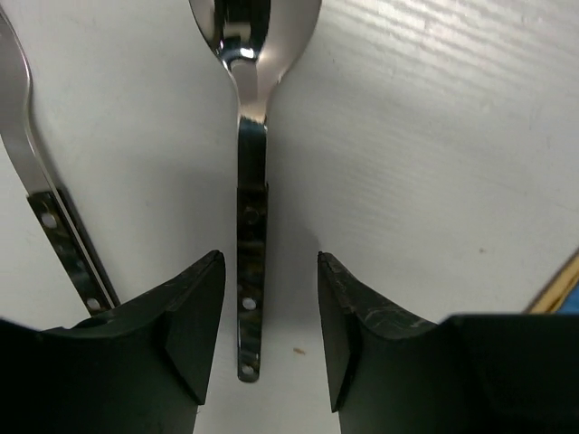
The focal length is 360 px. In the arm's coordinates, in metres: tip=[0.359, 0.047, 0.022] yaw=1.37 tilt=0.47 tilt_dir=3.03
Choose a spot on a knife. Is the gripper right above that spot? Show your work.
Knife: at (49, 199)
Spot straight below the gripper: (270, 255)
Gap right in the image ≈ -0.092 m
Gap up in the image ≈ 0.025 m
Image right, in the arm's axes = (cos(yaw), sin(yaw)) = (cos(1.37), sin(1.37)) = (0.199, 0.980)
Image up, in the arm's axes = (-sin(yaw), cos(yaw)) = (-0.980, 0.199)
Move = gap right × image right + gap up × image up = -0.092 × (0.199, 0.980) + 0.025 × (-0.980, 0.199) = (-0.043, -0.085) m
New position = tip + move = (0.359, 0.047) + (-0.043, -0.085) = (0.316, -0.038) m
Distance to move = √((-0.043)² + (-0.085)²) = 0.095 m
Lined up (within 0.02 m)? 0.095 ≥ 0.02, so no
